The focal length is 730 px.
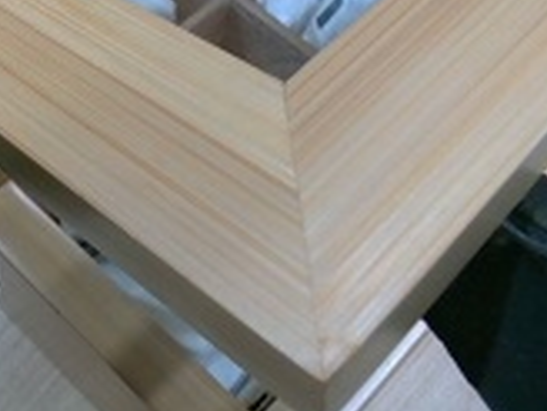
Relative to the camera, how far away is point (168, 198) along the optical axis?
0.271 feet

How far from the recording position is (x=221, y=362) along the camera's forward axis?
0.155 metres

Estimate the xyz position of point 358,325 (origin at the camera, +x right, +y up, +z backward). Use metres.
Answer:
(0.008, -0.012, -0.075)

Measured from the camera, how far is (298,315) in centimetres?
7.6

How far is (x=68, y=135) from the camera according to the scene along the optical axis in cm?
8.7

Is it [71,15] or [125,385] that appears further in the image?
[125,385]

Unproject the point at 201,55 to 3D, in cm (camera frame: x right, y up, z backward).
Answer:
(-0.9, 1.9, -9.3)

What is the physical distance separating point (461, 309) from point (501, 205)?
0.018 metres

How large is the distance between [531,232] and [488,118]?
0.045 ft

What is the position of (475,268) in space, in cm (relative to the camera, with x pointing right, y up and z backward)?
(2.5, -0.8, -9.6)

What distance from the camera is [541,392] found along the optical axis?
0.086 metres

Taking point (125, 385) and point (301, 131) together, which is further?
point (125, 385)

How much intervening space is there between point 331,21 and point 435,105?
87 millimetres

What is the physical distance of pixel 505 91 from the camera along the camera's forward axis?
90mm

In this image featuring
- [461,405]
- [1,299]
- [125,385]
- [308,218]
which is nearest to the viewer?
[308,218]

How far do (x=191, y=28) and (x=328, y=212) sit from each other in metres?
0.092

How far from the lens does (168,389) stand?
0.415ft

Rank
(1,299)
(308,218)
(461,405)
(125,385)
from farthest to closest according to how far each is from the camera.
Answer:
(461,405) > (1,299) > (125,385) > (308,218)

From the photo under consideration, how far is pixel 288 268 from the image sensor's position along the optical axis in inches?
3.09

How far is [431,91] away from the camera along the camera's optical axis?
0.090m

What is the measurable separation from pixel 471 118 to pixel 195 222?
1.34 inches

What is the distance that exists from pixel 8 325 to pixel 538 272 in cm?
15.5
